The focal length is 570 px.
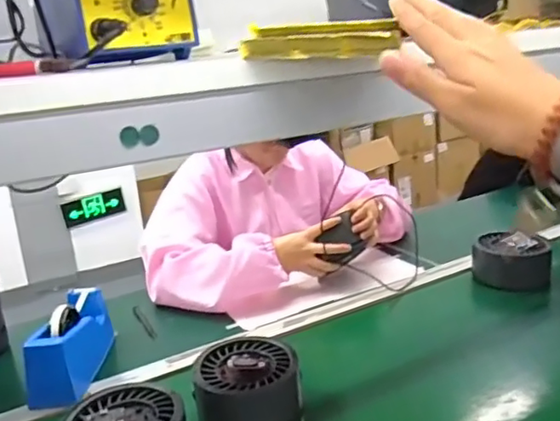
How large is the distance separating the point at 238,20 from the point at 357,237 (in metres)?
1.759

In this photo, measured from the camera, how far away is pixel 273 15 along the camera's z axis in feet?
8.246

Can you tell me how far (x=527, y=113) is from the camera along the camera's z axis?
0.301 metres

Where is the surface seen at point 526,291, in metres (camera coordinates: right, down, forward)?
(0.469, 0.155, 1.093)

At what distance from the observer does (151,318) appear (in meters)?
1.060

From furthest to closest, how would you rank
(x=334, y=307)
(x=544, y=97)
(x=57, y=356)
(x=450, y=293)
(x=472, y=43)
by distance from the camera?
(x=450, y=293) → (x=334, y=307) → (x=57, y=356) → (x=472, y=43) → (x=544, y=97)

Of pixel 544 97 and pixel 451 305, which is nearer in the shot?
pixel 544 97

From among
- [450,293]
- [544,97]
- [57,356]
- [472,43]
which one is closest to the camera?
[544,97]

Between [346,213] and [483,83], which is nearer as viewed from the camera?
[483,83]

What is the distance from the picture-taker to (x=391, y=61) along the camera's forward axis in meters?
0.350

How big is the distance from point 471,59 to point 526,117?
51 millimetres

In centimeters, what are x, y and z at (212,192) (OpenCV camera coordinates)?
(-14.3, -3.9, 121.2)

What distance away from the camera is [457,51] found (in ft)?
1.110

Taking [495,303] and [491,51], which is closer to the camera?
[491,51]

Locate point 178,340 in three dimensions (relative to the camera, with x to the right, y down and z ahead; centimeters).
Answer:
(-17.8, 22.7, 100.6)

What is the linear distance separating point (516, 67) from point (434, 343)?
3.047ft

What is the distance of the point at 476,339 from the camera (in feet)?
3.752

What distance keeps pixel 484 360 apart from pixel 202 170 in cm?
68.7

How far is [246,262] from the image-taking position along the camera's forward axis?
1.026 meters

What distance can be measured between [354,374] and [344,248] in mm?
295

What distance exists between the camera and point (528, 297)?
3.587 ft

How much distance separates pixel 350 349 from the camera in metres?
1.185

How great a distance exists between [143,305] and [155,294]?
47 millimetres
